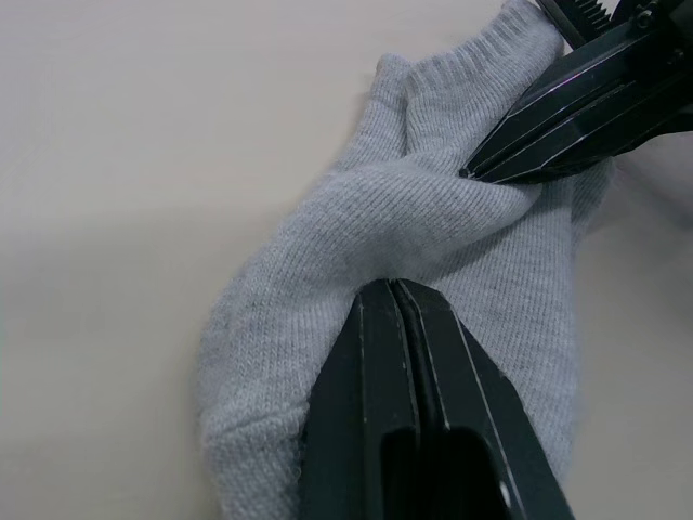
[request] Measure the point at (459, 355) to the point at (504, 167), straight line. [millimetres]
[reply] 61
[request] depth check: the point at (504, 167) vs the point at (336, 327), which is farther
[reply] point at (504, 167)
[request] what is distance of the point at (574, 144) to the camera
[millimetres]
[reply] 110
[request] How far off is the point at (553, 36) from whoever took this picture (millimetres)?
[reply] 135
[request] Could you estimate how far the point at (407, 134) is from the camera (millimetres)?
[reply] 124
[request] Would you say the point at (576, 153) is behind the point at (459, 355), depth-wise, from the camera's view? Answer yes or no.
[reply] Yes
